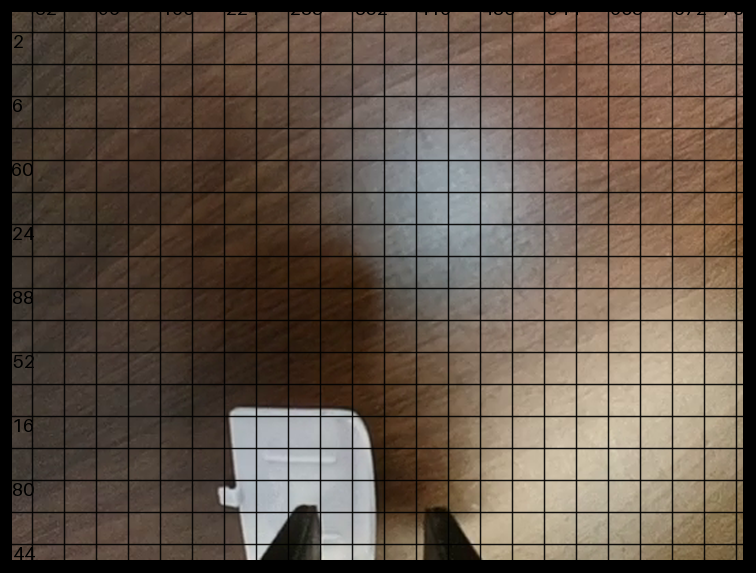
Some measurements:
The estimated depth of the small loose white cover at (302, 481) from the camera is 0.10m.
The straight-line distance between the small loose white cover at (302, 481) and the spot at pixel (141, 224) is 0.08m.
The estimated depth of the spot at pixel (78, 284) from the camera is 0.11m.
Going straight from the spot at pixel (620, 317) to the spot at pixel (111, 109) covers 0.15m.
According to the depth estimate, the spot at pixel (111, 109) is 0.11m from the camera.
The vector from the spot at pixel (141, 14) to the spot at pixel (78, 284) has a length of 0.08m.
